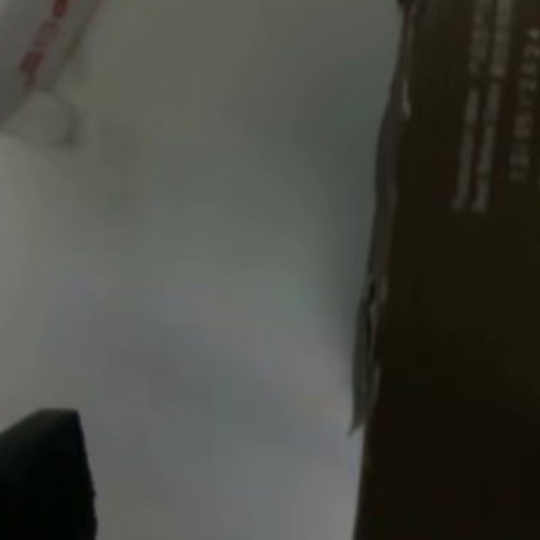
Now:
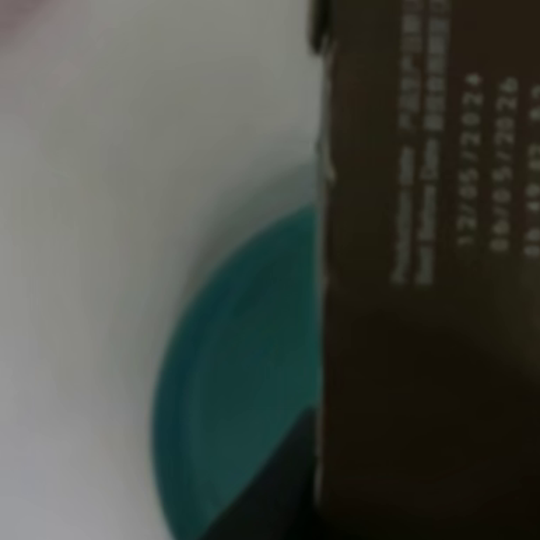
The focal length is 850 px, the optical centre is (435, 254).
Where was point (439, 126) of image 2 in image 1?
moved
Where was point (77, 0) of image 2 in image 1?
out of view
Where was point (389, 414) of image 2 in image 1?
moved
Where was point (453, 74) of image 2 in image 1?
moved
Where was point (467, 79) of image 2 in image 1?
moved
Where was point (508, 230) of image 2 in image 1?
moved
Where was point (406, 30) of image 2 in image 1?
moved
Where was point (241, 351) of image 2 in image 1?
out of view
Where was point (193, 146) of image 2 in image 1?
out of view
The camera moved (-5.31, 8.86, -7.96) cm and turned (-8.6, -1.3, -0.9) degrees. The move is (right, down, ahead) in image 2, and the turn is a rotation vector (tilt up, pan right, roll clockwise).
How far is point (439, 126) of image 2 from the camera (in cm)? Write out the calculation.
In image 1: it moved, so can't triangulate
Estimated depth ≈ 8.5 cm
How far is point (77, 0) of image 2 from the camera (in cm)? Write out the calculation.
In image 1: out of view, so can't triangulate
Estimated depth ≈ 27.4 cm
